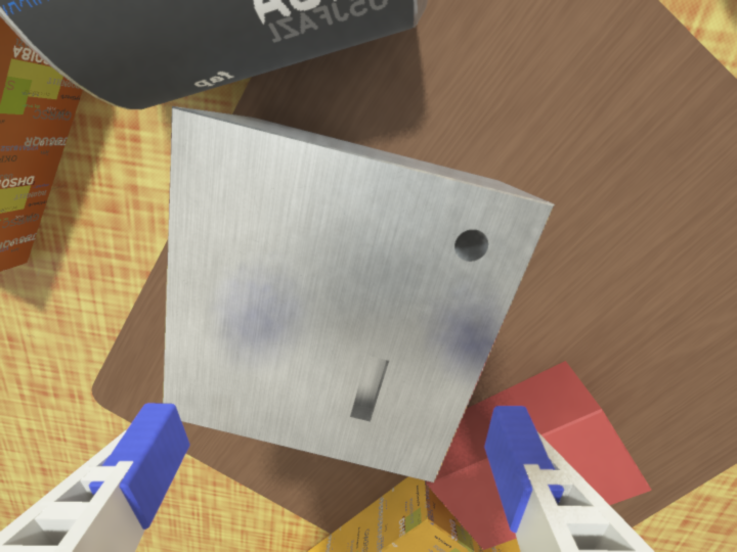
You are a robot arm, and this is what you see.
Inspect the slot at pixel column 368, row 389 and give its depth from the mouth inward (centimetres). ~0.7 cm
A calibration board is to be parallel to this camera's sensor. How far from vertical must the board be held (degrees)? ~69°
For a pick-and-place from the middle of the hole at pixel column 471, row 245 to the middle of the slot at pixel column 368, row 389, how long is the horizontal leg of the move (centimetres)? ~6.4 cm
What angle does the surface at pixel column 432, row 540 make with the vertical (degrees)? ~90°
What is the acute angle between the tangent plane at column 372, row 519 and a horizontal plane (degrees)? ~90°
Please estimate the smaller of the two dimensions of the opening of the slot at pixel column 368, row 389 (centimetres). ~0.8 cm
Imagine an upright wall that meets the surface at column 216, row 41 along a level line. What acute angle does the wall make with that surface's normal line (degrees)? ~60°
